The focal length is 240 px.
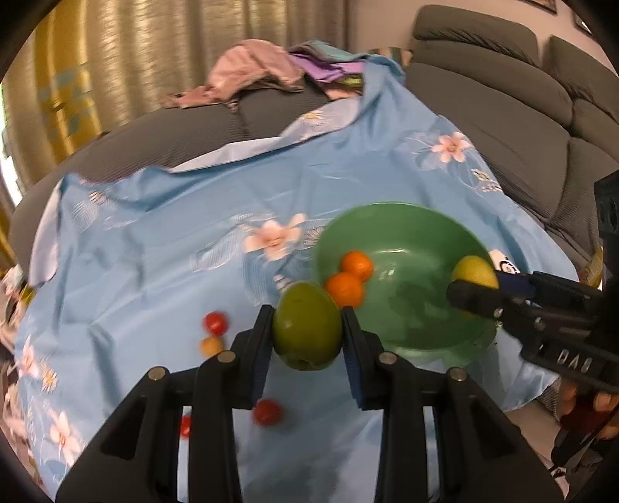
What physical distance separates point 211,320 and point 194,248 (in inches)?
5.80

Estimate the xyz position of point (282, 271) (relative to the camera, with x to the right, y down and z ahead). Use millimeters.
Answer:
(-33, 22, 278)

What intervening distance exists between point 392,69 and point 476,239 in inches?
25.47

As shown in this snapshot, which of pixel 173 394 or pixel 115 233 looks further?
pixel 115 233

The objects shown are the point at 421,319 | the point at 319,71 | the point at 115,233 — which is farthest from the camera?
the point at 319,71

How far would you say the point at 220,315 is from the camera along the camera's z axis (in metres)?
0.251

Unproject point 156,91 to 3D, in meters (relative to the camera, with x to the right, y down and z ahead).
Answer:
(-0.598, -0.628, 0.614)

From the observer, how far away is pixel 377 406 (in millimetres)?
65

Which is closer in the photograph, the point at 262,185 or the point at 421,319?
the point at 421,319

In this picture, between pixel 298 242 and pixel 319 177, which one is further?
pixel 319 177

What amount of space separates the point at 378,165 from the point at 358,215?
12.83 inches

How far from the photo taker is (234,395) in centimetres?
6.4

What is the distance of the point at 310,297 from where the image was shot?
0.343ft

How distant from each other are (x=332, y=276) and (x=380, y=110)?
58.1cm

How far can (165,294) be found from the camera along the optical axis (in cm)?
27.4

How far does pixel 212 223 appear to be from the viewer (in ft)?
1.282

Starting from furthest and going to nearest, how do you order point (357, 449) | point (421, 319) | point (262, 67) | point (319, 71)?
1. point (319, 71)
2. point (262, 67)
3. point (421, 319)
4. point (357, 449)

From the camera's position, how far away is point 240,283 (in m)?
0.300

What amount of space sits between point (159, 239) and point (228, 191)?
17.3cm

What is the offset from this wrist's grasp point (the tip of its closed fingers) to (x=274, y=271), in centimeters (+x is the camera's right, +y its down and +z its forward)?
(-4.2, -1.4, 14.5)

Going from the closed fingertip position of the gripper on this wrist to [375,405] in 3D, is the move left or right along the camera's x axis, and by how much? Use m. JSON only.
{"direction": "right", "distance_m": 0.022}

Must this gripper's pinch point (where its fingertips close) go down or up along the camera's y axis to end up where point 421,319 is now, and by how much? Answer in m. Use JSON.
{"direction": "down", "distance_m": 0.044}

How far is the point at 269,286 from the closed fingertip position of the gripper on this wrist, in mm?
156

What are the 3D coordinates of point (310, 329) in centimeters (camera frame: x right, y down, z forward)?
(0.0, 3.1, 9.4)

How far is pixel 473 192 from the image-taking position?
1.471ft

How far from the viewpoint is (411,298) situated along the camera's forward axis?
27.3 centimetres

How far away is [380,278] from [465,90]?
763mm
